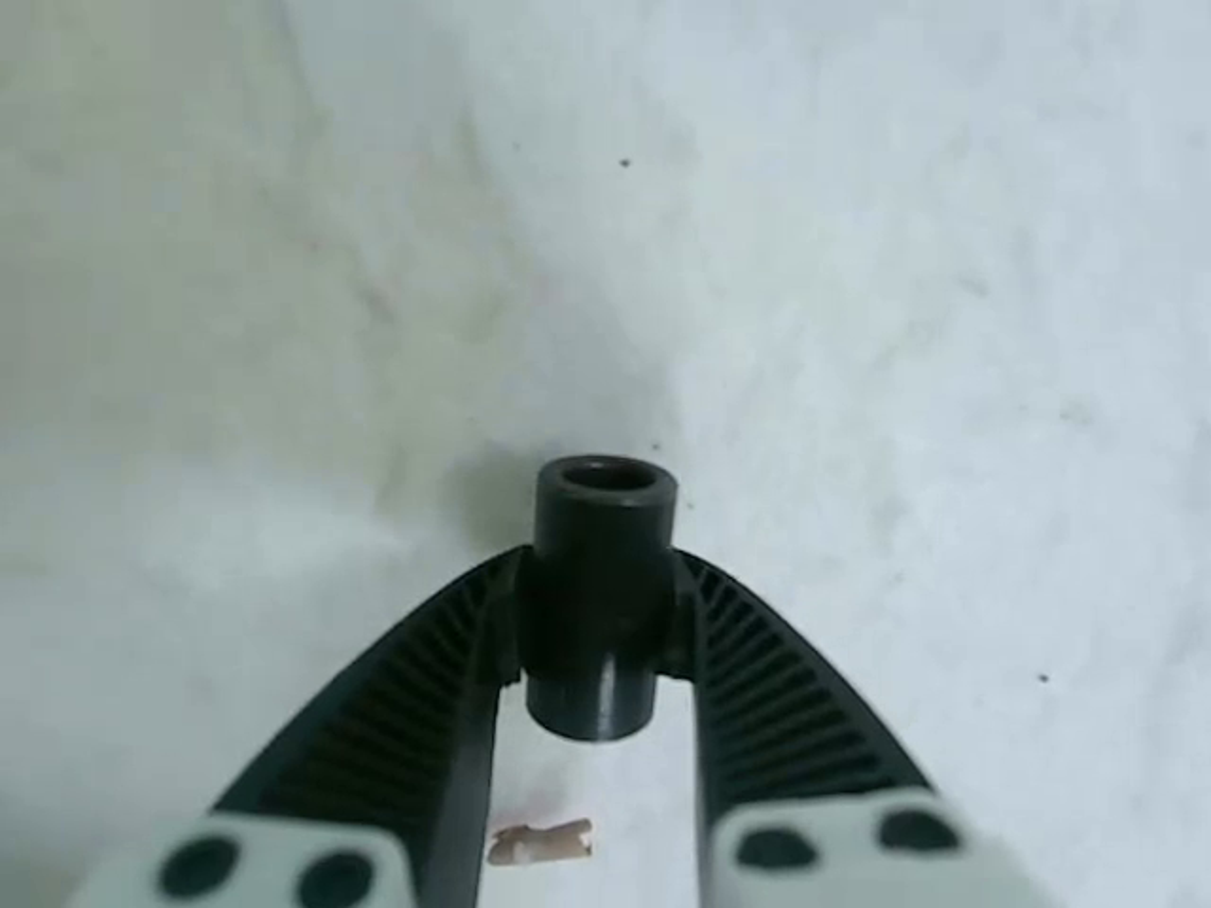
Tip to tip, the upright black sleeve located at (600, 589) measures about 39 mm.
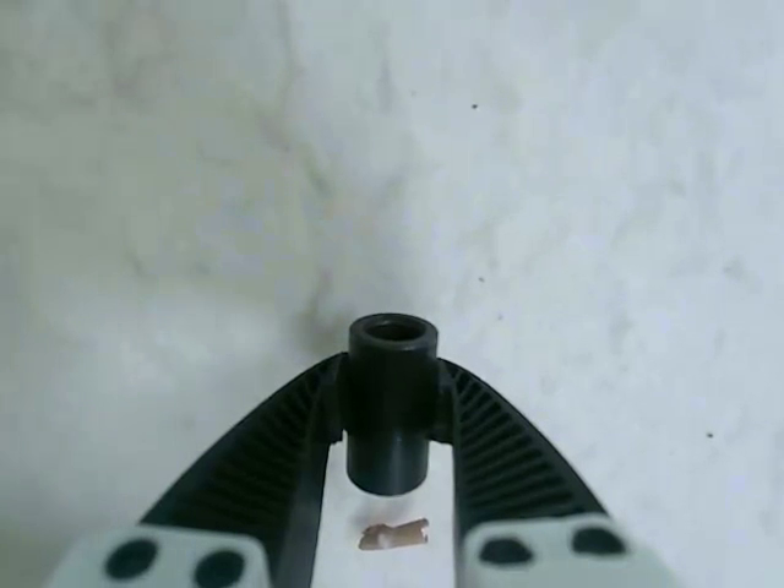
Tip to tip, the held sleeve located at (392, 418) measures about 40 mm.
